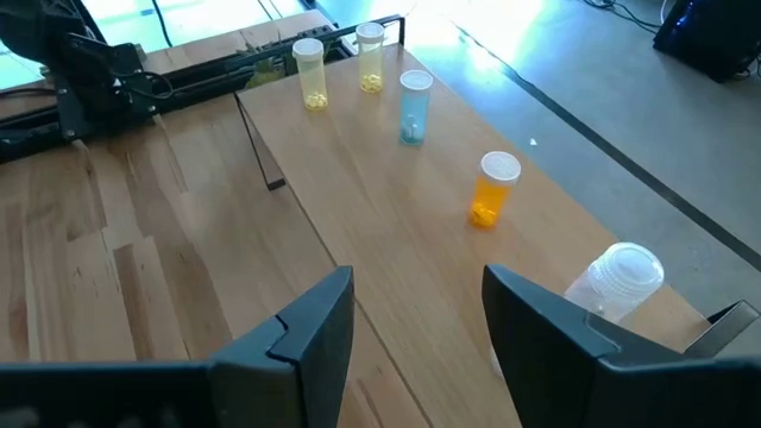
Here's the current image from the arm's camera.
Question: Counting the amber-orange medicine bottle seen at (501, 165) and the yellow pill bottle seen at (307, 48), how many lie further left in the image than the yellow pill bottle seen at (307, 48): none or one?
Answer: none

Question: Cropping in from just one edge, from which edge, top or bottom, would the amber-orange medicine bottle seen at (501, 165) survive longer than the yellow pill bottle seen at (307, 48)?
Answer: top

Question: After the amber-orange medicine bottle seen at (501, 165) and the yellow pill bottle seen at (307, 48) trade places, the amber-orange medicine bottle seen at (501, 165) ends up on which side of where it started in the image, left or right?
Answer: left

